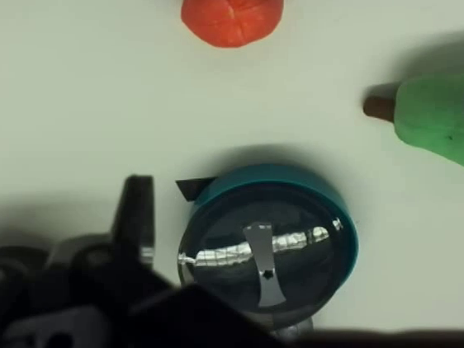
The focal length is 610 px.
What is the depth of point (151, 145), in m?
0.39
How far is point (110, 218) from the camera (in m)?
0.43
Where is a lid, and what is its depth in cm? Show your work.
Location: (266, 249)
Edges: (196, 207), (339, 285)
Size in the image = √((339 − 196)² + (285 − 207)²) = 163 px
Physical size ≈ 10.9 cm
Depth = focal length × physical size / size in the image = 610 × 10.9 / 163 = 40.8 cm
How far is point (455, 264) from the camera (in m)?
0.43
